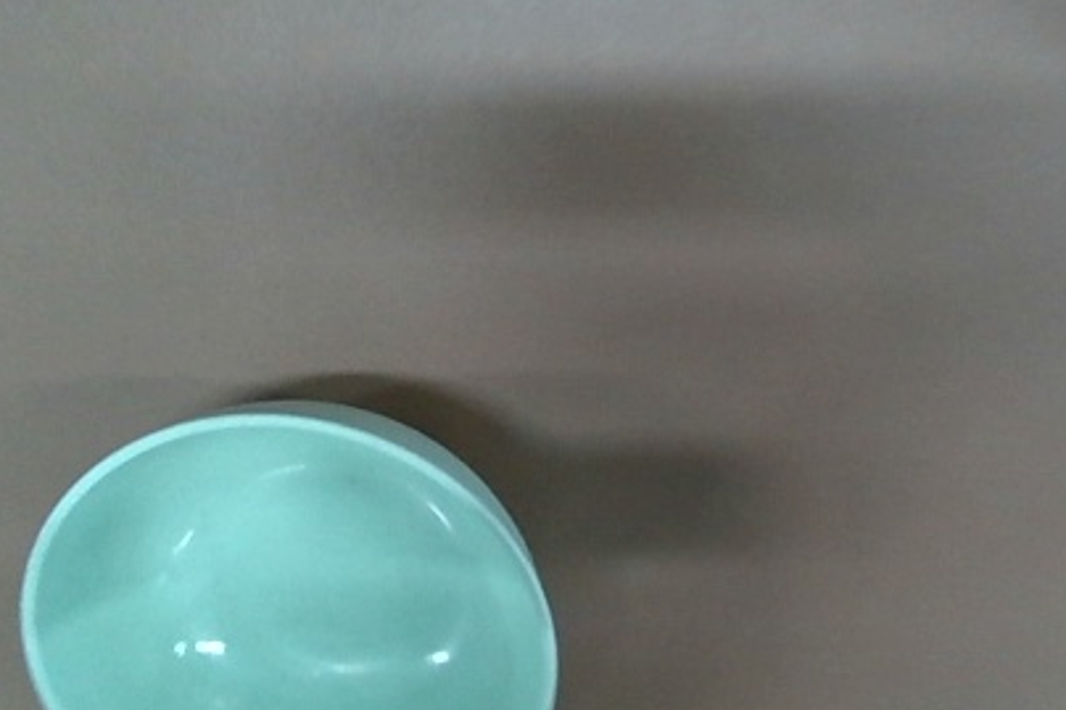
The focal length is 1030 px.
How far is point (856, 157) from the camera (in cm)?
26.6
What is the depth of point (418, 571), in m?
0.301
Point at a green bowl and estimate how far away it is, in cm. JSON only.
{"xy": [286, 605], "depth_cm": 30.6}
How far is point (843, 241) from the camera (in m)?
0.274
